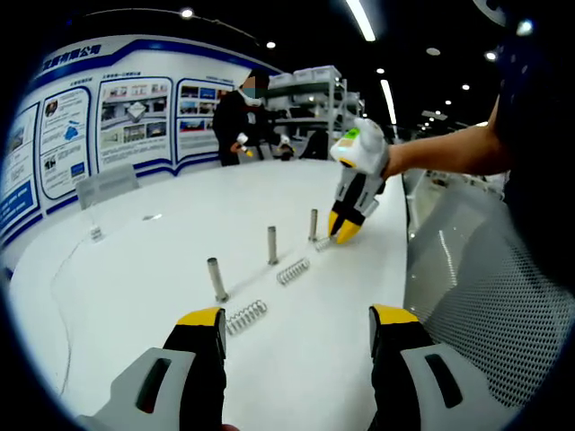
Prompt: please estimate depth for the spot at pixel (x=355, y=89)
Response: 376.8 centimetres

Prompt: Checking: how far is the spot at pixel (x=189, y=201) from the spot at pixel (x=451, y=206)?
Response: 68.7 centimetres

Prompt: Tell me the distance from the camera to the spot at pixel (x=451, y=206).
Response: 25.0 centimetres

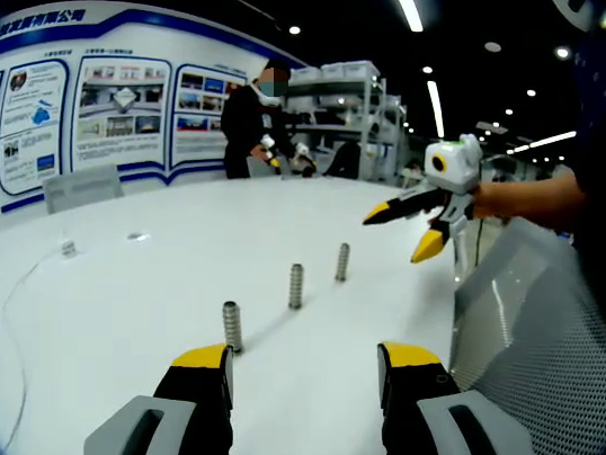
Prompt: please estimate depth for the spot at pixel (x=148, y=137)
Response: 178.3 centimetres

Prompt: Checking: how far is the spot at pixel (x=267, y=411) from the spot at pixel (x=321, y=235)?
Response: 42.2 centimetres

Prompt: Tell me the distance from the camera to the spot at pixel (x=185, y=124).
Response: 207.5 centimetres

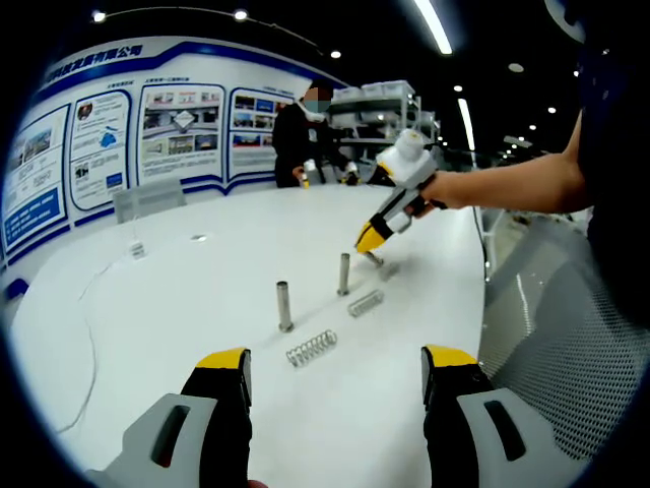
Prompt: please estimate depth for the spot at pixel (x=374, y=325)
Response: 23.6 centimetres

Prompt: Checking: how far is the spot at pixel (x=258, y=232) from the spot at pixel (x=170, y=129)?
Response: 196.1 centimetres

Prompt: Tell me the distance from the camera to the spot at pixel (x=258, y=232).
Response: 51.7 centimetres

